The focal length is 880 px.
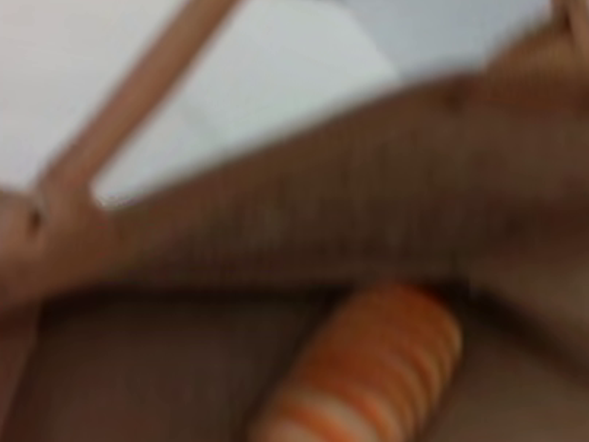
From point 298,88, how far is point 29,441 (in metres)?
0.39

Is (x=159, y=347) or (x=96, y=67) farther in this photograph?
(x=96, y=67)

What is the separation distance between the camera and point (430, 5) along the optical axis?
27.99 inches

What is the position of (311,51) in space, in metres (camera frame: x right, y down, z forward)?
(0.014, -0.141, 0.744)

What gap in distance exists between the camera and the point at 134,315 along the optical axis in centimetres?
43.9

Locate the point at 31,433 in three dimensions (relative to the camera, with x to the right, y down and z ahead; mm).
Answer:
(-110, 89, 368)

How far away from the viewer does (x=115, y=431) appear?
380 mm

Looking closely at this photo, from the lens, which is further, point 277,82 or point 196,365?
point 277,82

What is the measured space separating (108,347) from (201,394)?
0.166 ft

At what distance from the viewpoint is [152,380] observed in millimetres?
408

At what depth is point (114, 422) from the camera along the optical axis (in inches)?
15.09

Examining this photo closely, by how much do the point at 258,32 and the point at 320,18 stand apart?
83 millimetres

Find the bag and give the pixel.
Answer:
[182, 291]

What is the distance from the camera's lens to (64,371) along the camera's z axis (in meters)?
0.40

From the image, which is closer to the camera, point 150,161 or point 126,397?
point 126,397

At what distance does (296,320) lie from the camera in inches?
18.33

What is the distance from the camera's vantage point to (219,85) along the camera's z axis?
0.66 m

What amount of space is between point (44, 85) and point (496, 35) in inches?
12.54
